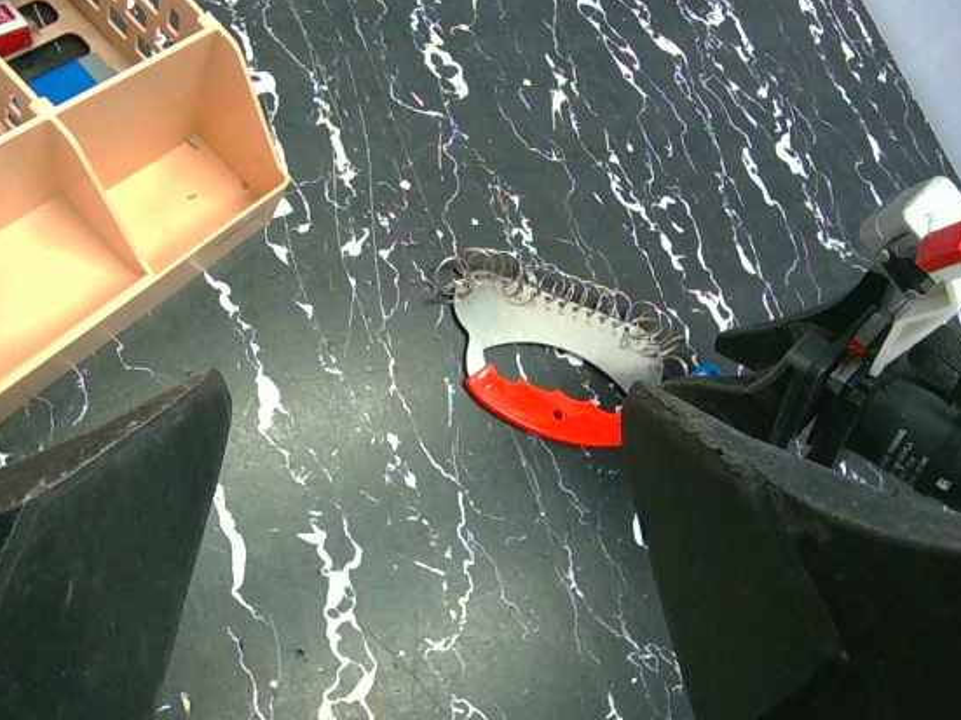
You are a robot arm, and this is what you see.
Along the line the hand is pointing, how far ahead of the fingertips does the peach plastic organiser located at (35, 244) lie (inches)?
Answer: about 5.0 inches
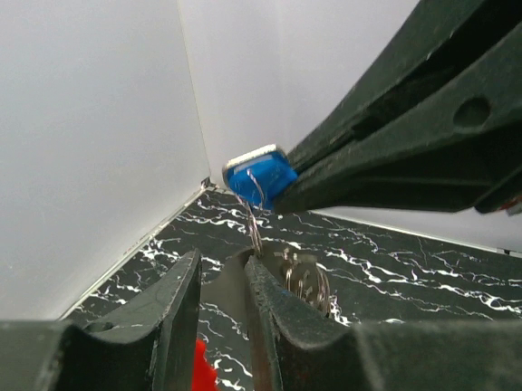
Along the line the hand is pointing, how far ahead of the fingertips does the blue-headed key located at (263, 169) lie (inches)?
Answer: about 0.6 inches
